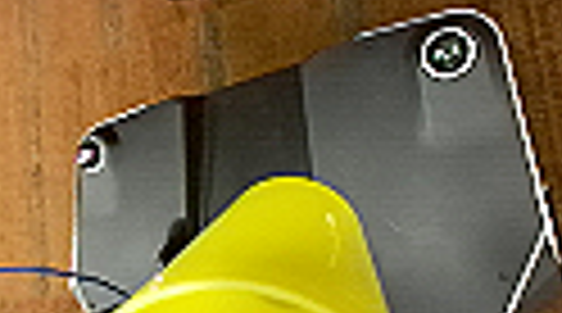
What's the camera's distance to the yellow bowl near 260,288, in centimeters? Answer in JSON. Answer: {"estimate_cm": 9.6}
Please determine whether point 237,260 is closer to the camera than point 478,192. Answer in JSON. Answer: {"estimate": true}
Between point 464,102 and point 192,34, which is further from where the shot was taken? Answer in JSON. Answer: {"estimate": "point 192,34"}
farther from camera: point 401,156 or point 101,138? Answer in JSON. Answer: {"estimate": "point 101,138"}
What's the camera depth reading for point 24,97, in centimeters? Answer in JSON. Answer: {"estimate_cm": 123.5}
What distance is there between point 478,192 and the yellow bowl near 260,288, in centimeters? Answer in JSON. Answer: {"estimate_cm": 36.2}
